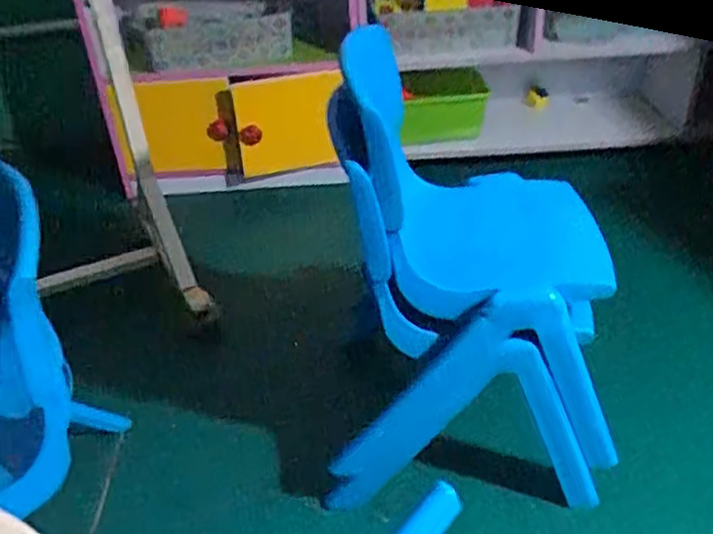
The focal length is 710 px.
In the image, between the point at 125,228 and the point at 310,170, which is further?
the point at 310,170

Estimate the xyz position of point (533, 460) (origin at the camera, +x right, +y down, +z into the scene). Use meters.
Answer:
(0.259, 0.284, 1.047)

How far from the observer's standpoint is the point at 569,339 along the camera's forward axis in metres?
0.79

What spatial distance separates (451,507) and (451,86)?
1422 mm

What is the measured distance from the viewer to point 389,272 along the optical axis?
2.640 ft

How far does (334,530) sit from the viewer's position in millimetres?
1033

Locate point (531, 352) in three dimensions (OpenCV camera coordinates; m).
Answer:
(0.198, 0.097, 0.809)

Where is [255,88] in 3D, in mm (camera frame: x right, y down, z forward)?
(-207, -366, 1460)

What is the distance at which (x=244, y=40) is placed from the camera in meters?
1.33

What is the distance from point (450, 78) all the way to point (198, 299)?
0.94 metres

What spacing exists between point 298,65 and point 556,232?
770 mm

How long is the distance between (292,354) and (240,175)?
63.4cm

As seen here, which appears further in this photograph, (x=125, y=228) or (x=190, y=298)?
(x=125, y=228)

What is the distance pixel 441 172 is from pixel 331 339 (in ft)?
2.52

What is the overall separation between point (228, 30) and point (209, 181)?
495mm

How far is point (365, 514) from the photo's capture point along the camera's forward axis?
1003 millimetres

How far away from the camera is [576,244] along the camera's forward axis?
106.8 centimetres

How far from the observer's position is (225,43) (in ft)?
4.16

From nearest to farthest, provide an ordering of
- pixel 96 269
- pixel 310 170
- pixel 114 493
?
pixel 114 493 < pixel 96 269 < pixel 310 170

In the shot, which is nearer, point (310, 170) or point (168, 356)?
point (168, 356)

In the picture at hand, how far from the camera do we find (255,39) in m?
1.37

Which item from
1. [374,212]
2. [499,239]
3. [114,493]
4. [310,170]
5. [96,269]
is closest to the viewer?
[374,212]

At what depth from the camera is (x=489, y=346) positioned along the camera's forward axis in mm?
794
